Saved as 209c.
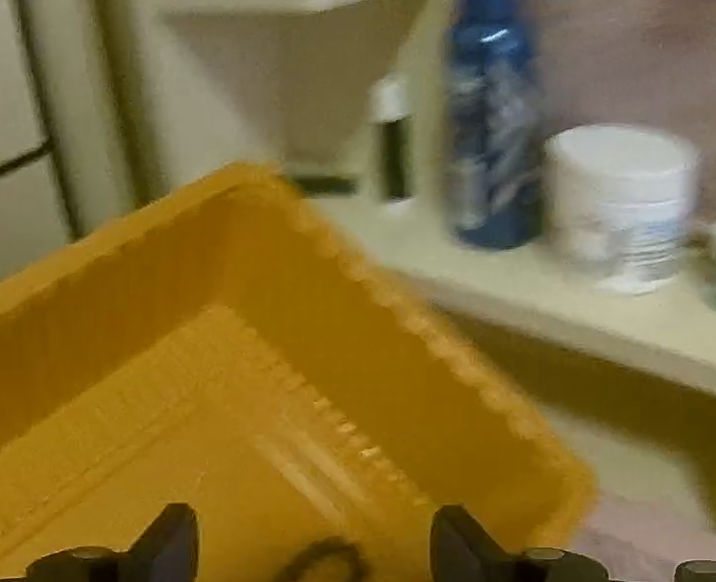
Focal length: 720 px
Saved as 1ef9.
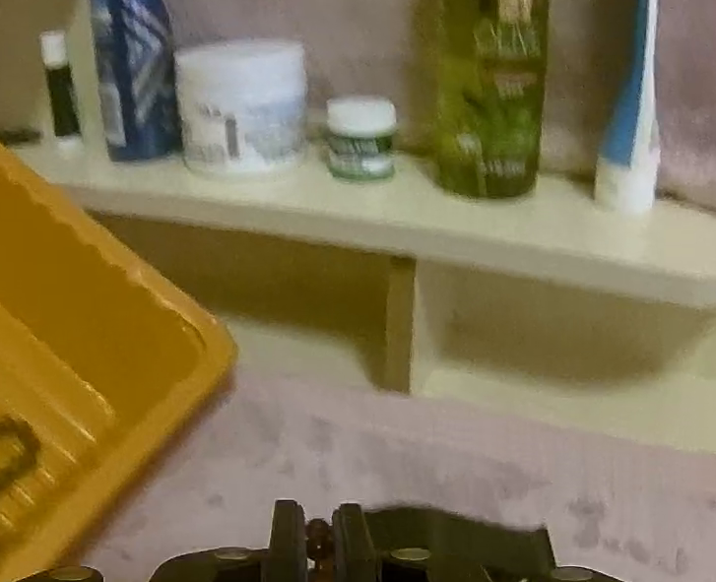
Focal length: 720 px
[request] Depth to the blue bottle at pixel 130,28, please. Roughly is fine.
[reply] around 343 millimeters
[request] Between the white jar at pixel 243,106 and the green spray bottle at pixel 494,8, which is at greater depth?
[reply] the white jar
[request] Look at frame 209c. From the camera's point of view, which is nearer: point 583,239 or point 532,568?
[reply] point 532,568
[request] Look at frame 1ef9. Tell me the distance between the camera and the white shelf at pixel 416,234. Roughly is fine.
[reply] around 305 millimeters
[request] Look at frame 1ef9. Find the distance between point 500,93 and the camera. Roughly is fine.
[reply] around 297 millimeters
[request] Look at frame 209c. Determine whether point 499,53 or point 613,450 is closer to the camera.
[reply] point 499,53
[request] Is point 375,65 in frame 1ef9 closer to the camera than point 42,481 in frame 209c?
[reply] no
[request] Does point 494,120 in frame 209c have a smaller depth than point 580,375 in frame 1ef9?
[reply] yes
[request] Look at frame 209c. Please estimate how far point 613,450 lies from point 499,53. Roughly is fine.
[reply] around 209 millimeters
